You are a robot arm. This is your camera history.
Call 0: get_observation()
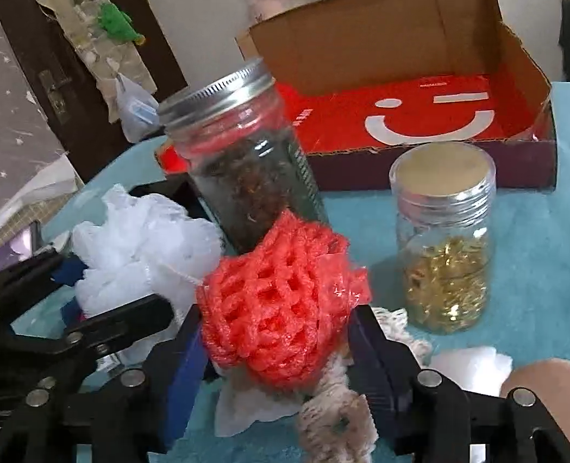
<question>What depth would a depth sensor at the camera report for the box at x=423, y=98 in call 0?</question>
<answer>34.6 centimeters</answer>
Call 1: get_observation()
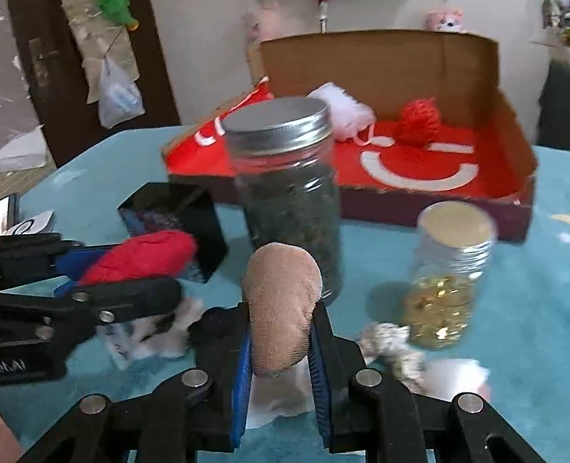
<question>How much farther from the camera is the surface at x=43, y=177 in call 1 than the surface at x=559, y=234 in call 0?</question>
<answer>92.1 centimeters</answer>
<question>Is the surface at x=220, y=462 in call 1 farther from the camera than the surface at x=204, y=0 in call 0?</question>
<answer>no</answer>
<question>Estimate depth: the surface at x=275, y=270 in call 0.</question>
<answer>11.3 centimeters</answer>
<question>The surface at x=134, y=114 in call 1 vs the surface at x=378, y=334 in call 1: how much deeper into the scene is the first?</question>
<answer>116.0 centimeters</answer>
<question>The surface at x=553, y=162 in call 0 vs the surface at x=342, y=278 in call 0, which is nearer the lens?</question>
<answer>the surface at x=342, y=278 in call 0</answer>
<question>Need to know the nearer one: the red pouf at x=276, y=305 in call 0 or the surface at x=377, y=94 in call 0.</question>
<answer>the red pouf at x=276, y=305 in call 0</answer>
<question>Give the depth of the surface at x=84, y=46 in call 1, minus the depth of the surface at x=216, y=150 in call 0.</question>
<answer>96.5 centimeters</answer>
